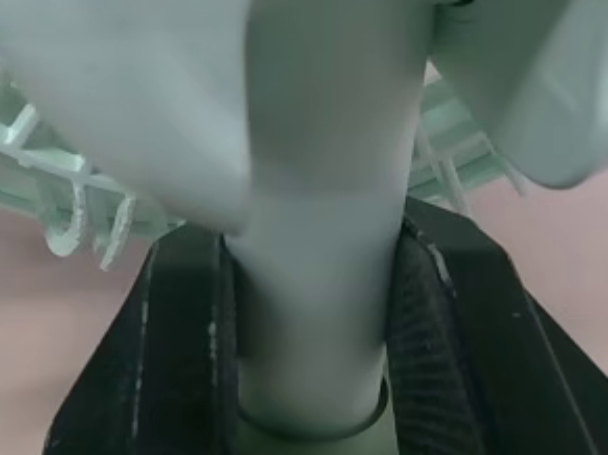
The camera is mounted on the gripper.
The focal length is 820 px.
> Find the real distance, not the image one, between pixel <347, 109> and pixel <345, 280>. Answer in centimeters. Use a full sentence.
In the real scene, pixel <347, 109> and pixel <345, 280> are separated by 2.1 cm, point to point.
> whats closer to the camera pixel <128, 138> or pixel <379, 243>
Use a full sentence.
Between pixel <128, 138> and pixel <379, 243>, the lens is nearest to pixel <128, 138>.
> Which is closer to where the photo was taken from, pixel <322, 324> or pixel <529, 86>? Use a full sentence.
Between pixel <322, 324> and pixel <529, 86>, the lens is nearest to pixel <529, 86>.
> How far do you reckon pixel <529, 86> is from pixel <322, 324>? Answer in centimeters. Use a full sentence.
The estimated distance from pixel <322, 324> to pixel <529, 86> is 3.3 cm.
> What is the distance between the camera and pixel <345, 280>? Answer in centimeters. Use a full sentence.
By my estimate, pixel <345, 280> is 8.0 cm from the camera.
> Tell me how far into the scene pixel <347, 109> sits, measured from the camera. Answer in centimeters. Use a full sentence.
The estimated depth of pixel <347, 109> from the camera is 6.5 cm.
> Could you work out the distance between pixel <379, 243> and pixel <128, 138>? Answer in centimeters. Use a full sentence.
From pixel <379, 243> to pixel <128, 138> it is 3.1 cm.
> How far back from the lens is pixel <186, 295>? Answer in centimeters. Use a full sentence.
Pixel <186, 295> has a depth from the camera of 7.0 cm.
